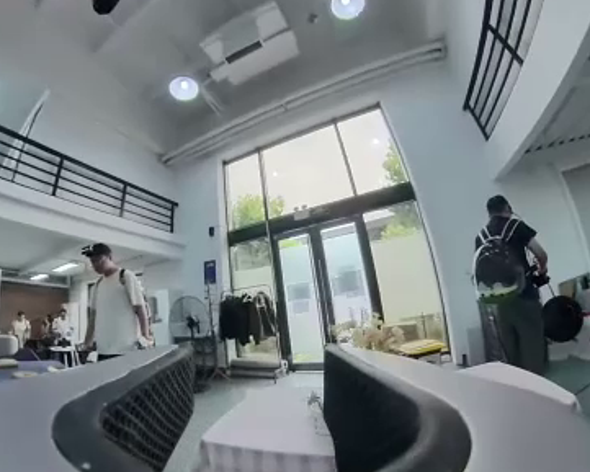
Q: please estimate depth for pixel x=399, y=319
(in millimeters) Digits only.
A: 3395
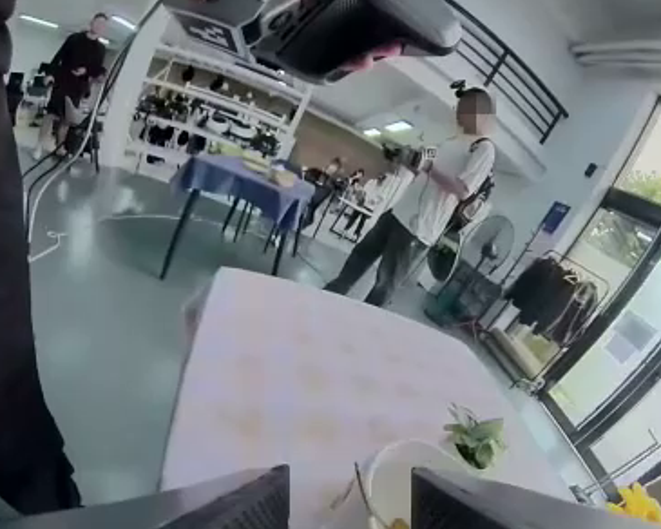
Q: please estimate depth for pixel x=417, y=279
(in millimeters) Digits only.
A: 4281
